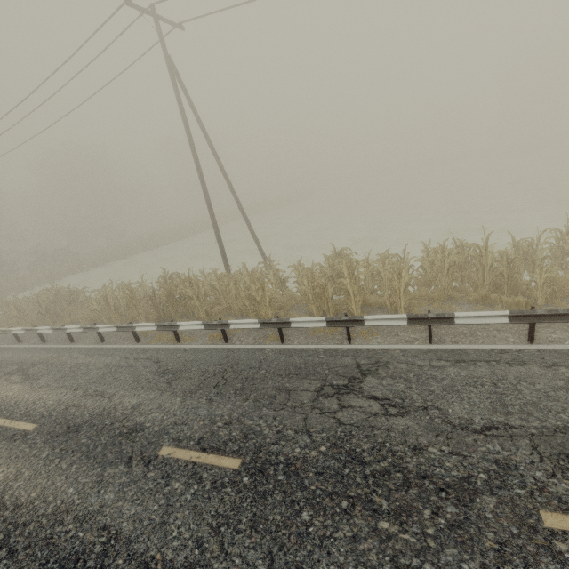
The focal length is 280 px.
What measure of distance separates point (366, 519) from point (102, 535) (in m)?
3.91

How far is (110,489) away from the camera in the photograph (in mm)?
4969

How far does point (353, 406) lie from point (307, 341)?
3.01 meters

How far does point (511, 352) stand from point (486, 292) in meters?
2.72

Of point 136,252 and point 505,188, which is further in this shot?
point 136,252

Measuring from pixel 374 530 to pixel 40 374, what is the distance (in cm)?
1125

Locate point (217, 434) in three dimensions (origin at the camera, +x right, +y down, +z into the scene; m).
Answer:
(-1.32, 2.94, 5.58)

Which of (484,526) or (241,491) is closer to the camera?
(484,526)

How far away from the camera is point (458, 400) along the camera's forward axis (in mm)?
5121

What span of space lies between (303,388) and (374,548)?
3072 millimetres

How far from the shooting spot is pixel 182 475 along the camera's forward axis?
4910 mm

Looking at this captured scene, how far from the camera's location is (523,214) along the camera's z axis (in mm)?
17594

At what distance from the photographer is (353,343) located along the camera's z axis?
25.5 ft

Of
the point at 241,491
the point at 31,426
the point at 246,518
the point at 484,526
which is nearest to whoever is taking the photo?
the point at 484,526

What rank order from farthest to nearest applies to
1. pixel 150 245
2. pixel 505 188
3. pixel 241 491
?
pixel 150 245 > pixel 505 188 > pixel 241 491

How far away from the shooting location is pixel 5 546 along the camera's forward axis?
14.7ft

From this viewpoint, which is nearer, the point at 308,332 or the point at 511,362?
the point at 511,362
